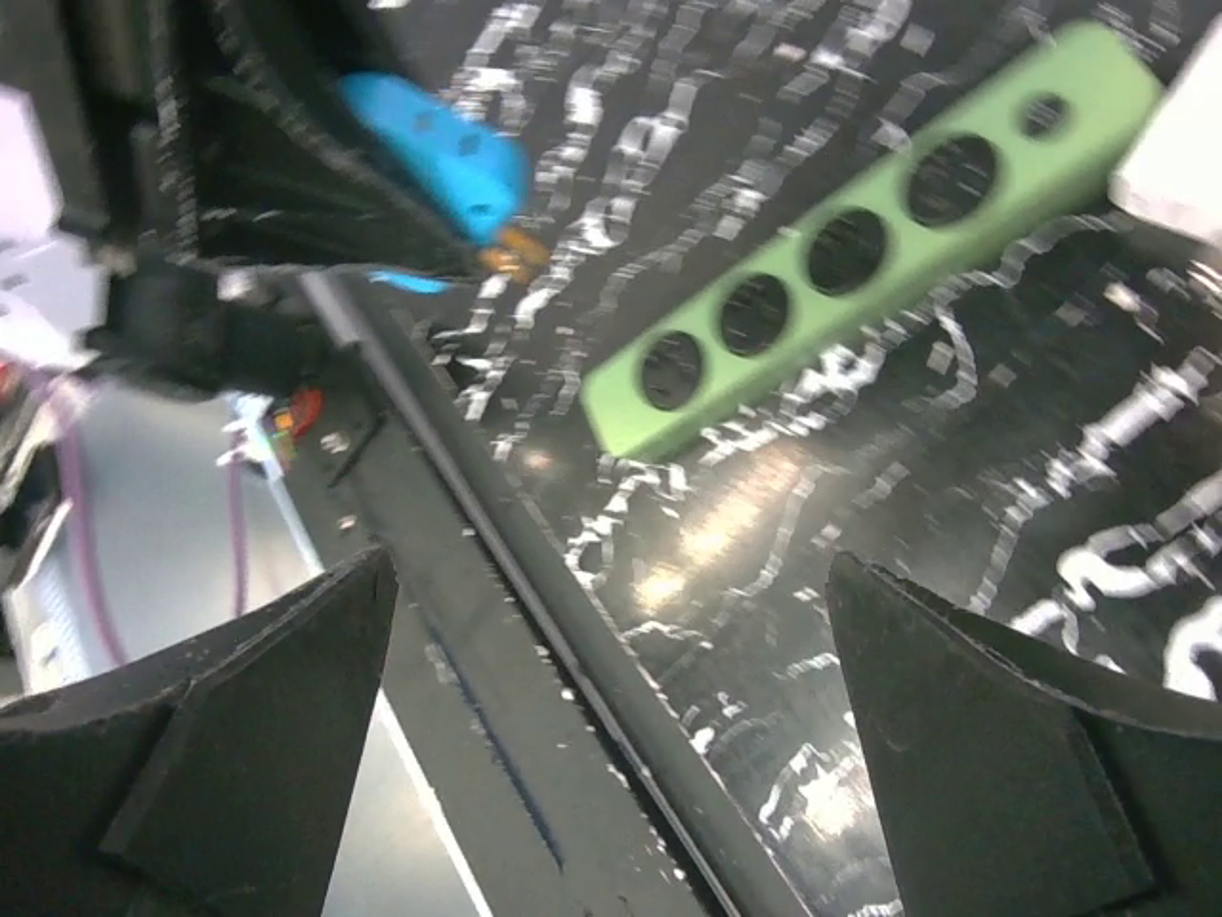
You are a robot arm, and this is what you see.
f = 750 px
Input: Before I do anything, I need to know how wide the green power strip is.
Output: 55 mm
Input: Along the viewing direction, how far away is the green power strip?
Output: 266 mm
